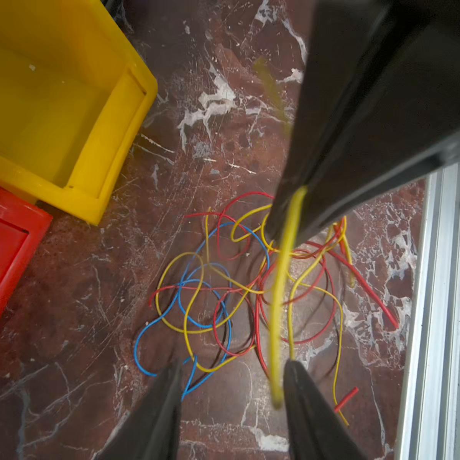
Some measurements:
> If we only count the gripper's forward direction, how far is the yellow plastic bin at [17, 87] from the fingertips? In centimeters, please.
Approx. 17cm.
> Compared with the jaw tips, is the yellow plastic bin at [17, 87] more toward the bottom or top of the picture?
The yellow plastic bin at [17, 87] is nearer the top of the picture than the jaw tips.
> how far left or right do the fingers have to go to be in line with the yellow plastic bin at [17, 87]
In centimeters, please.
Just about 18cm left.
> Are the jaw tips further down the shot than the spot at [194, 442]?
No.
